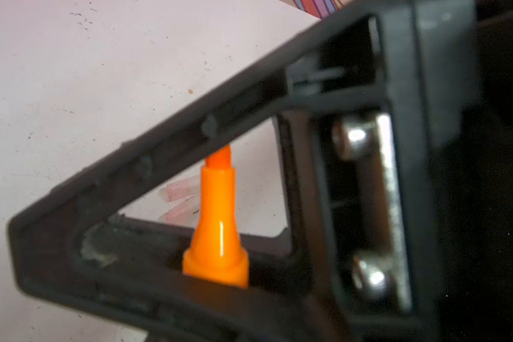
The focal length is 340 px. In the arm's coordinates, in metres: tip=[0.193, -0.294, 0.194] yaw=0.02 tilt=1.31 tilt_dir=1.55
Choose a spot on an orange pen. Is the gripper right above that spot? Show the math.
Orange pen: pixel (208, 250)
Going straight down, the gripper lands at: (223, 314)
Offset right in the image ≈ -0.008 m
Offset up in the image ≈ 0.000 m
Image right, in the arm's axes = (cos(yaw), sin(yaw)) = (cos(0.02), sin(0.02)) = (1.000, 0.020)
Image up, in the arm's axes = (-sin(yaw), cos(yaw)) = (-0.020, 1.000)
Move = offset right × image right + offset up × image up = -0.008 × (1.000, 0.020) + 0.000 × (-0.020, 1.000) = (-0.008, 0.000) m
Target = tip + move = (0.193, -0.294) + (-0.008, 0.000) = (0.185, -0.294) m
Length of the move = √((-0.008)² + 0.000²) = 0.008 m
Lined up (within 0.02 m)? 0.008 < 0.02, so yes
